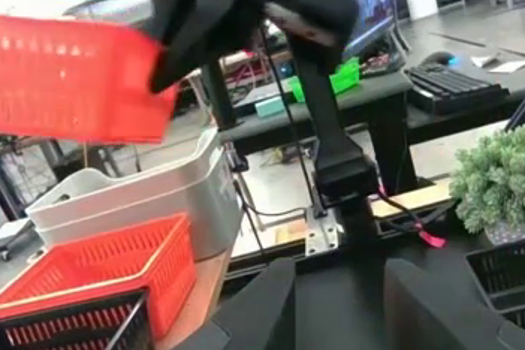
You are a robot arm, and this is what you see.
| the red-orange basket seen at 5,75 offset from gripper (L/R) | 16.7 cm left |
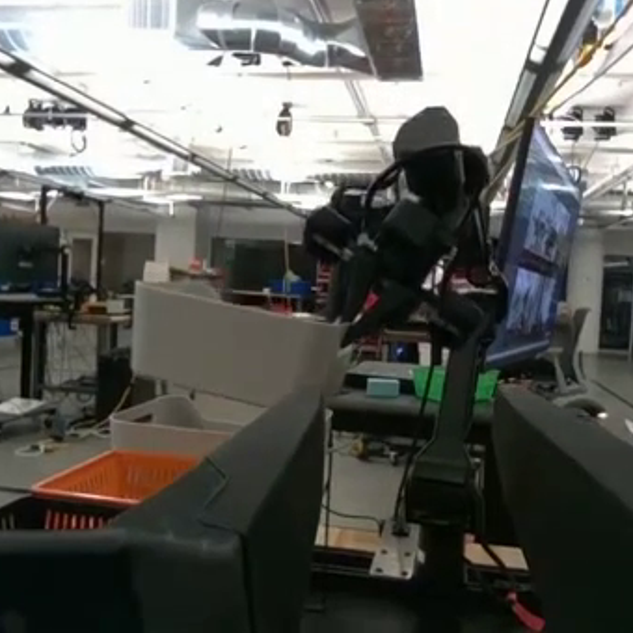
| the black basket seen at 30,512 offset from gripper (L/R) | 24.4 cm left |
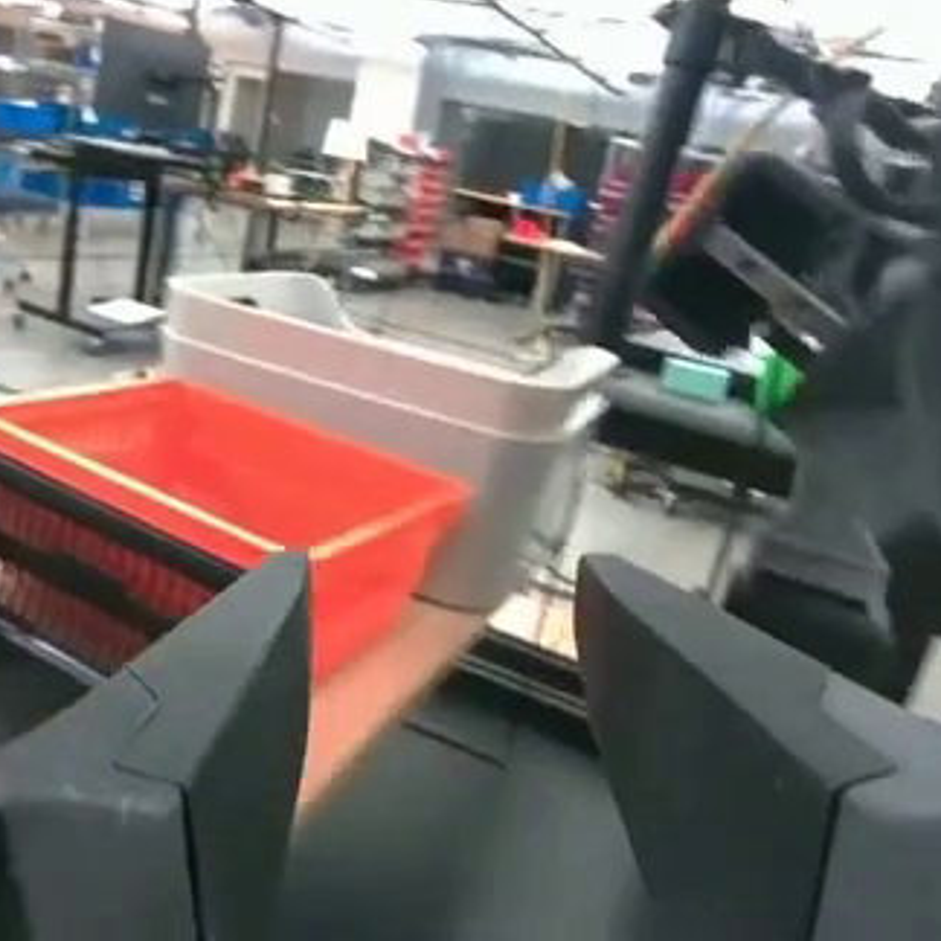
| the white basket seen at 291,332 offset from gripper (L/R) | 4.1 cm left |
